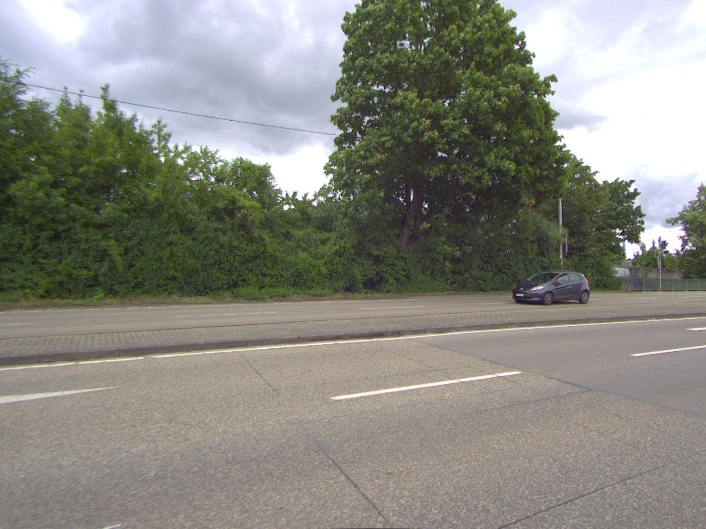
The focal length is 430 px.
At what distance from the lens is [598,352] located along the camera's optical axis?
7509 millimetres

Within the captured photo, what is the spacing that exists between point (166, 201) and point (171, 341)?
10.6 m

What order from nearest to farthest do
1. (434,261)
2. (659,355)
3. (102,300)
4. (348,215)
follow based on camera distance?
(659,355) < (102,300) < (348,215) < (434,261)

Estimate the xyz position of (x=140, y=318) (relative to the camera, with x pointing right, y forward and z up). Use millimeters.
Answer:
(-5320, 11219, -1316)

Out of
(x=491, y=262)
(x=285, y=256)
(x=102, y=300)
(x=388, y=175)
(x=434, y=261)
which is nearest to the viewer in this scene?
(x=102, y=300)

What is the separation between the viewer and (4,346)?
7.09 metres

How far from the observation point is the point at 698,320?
1259cm

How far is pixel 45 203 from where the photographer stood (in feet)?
48.8

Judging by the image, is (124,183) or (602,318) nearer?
(602,318)

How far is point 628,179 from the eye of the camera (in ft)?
107

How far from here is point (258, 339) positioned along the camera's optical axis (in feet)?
26.6

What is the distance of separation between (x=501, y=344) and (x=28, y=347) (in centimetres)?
786

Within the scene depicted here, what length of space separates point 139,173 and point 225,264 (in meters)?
4.36

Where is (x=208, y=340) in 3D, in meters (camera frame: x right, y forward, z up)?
(-2.50, 7.67, -1.28)

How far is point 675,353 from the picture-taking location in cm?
744

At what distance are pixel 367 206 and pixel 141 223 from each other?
925 centimetres

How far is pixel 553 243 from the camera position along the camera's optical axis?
90.8 ft

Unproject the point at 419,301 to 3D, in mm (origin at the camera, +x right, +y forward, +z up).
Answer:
(2696, 17444, -1440)

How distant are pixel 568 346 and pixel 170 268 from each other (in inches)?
545

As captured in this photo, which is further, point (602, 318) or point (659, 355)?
point (602, 318)

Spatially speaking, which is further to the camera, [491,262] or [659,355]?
[491,262]

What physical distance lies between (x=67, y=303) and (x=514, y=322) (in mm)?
13791

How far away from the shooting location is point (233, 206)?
17808mm
